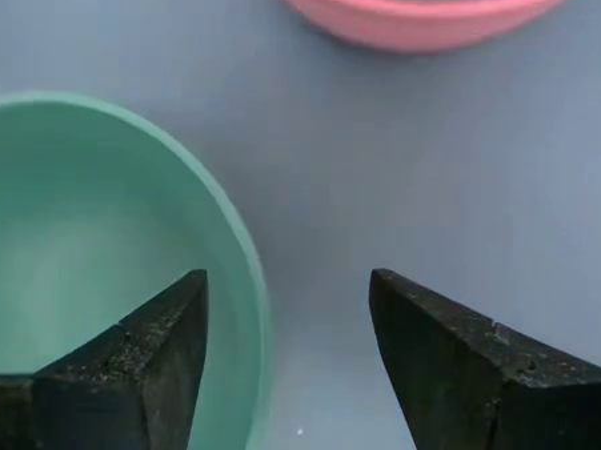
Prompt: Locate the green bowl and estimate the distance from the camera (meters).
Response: x=20, y=249, 0.175m

